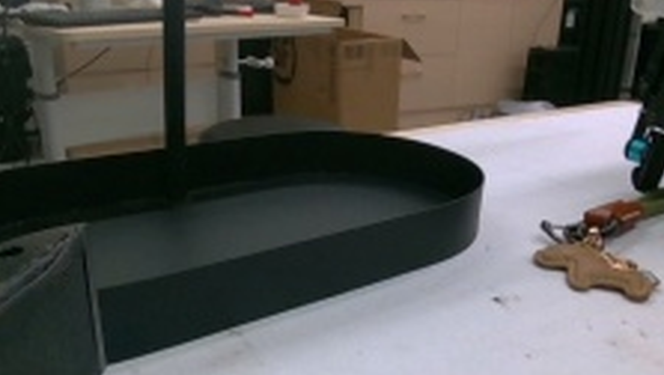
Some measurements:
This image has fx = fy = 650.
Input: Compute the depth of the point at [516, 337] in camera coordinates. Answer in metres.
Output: 0.249m
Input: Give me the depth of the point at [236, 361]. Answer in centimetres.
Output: 22.9cm
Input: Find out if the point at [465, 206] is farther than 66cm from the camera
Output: no
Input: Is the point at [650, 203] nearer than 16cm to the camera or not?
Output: no
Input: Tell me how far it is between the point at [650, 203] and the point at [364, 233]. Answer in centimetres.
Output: 20.3cm
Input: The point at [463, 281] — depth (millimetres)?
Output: 294mm
